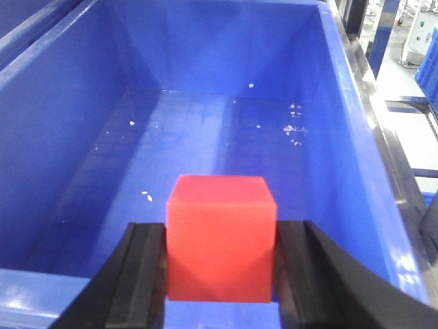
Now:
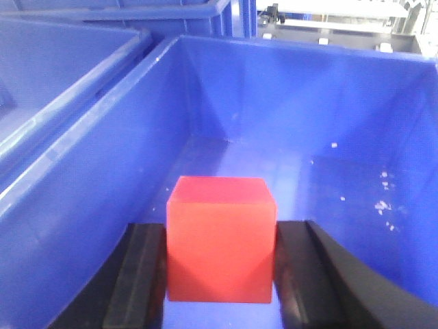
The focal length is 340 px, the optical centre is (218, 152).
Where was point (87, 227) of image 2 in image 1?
[34, 152]
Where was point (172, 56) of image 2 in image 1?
[98, 10]
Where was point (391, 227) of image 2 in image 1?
[295, 143]
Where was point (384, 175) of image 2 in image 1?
[292, 106]
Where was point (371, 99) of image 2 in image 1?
[275, 41]
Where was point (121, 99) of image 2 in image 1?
[53, 42]
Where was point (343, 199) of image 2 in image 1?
[259, 126]
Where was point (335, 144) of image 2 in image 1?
[252, 85]
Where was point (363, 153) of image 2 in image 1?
[274, 91]
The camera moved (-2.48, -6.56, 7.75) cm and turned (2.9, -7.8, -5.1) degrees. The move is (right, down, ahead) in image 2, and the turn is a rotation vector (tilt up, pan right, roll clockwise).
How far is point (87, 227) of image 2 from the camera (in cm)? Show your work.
Same point in image 1: (34, 152)
Lens distortion: small
Without the rotation = (34, 152) rotated by (-2.9, 7.8, 5.1) degrees = (90, 155)
Shift in y = 155 - 227 = -72 px
Pixels from centre = 155 - 152 = 3 px
Depth = (focal length · move down - pixels from centre · move ahead) / shift = (340 · (-6.56) - 3 · 7.75) / (-72) = (-2230.4 - 23.25) / (-72) = -2253.65 / (-72) = 31.3 cm
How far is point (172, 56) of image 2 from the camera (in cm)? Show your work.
Same point in image 1: (98, 10)
Lens distortion: small
Without the rotation = (98, 10) rotated by (-2.9, 7.8, 5.1) degrees = (161, 27)
Shift in y = 27 - 56 = -29 px
Pixels from centre = 27 - 152 = -125 px
Depth = (focal length · move down - pixels from centre · move ahead) / shift = (340 · (-6.56) - (-125) · 7.75) / (-29) = (-2230.4 - (-968.75)) / (-29) = -1261.65 / (-29) = 43.5 cm
